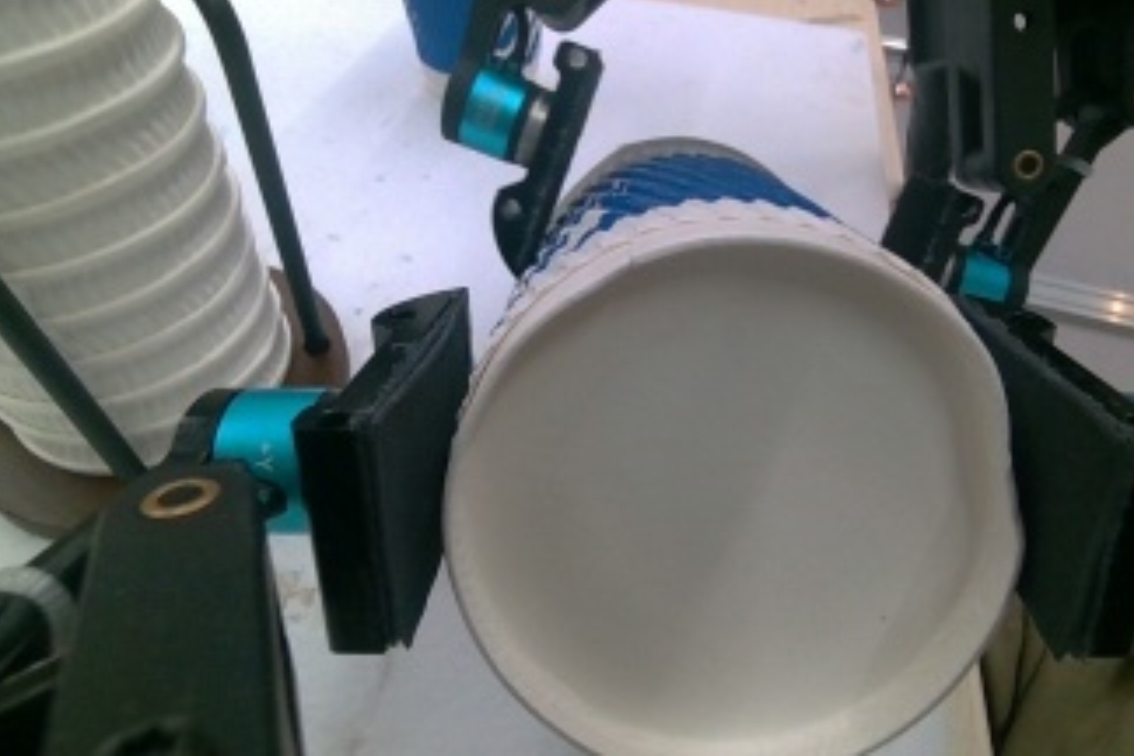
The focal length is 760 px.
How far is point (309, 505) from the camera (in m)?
0.075
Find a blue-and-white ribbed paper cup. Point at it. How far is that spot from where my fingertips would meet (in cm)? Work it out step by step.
Where the fingertips would meet: pixel (704, 377), depth ≈ 11.2 cm
Blue-and-white ribbed paper cup: pixel (733, 526), depth ≈ 8.3 cm
Forward = object depth − fingertip depth = 8.3 − 11.2 = -2.9 cm
Right of the fingertips ≈ 0.0 cm
Down from the fingertips ≈ 1.5 cm
Straight-line distance = √(forward² + right² + down²) = √((-2.9)² + 0.0² + 1.5²) = 3.3 cm
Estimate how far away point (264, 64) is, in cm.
39.4
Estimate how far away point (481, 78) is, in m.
0.129
